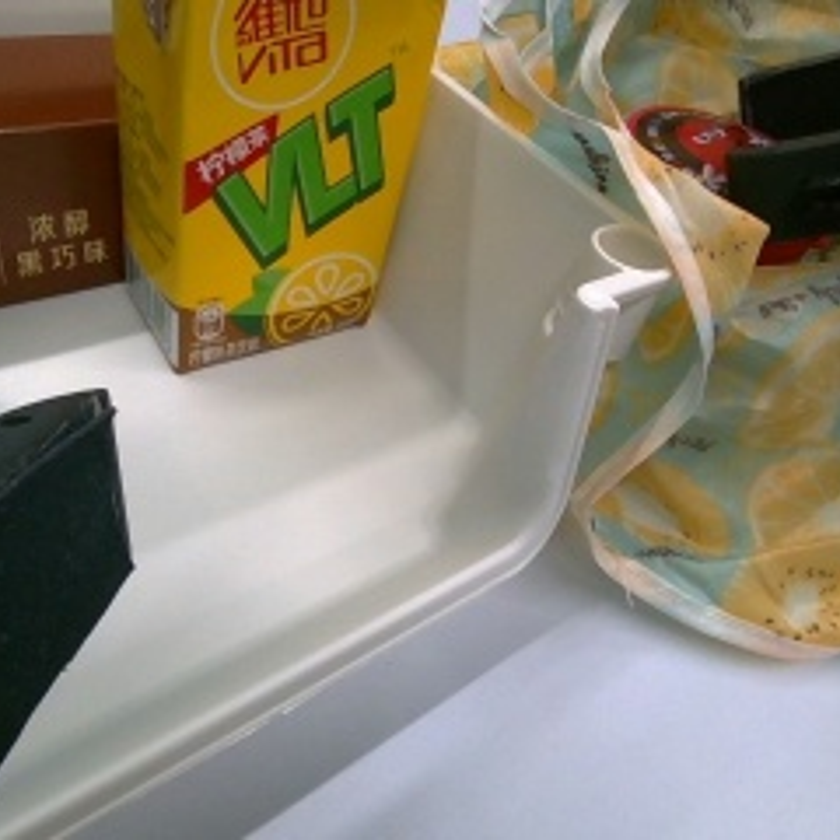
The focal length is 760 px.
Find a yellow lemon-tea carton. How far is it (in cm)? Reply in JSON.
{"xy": [267, 85], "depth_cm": 16.4}
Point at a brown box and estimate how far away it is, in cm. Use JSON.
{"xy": [15, 180], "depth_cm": 18.7}
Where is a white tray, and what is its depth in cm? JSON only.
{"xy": [351, 463], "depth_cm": 20.5}
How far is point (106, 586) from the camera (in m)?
0.080
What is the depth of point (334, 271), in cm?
21.4
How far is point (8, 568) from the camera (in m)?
0.065
